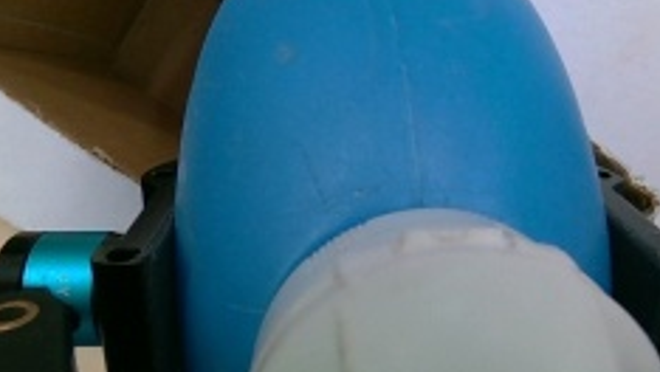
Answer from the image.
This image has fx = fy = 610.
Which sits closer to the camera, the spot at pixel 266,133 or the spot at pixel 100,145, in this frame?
The spot at pixel 266,133.
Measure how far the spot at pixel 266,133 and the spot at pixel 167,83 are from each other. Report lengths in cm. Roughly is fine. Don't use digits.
Thirty-one centimetres.
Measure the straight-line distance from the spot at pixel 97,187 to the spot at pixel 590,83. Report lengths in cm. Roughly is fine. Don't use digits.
Thirty-one centimetres.
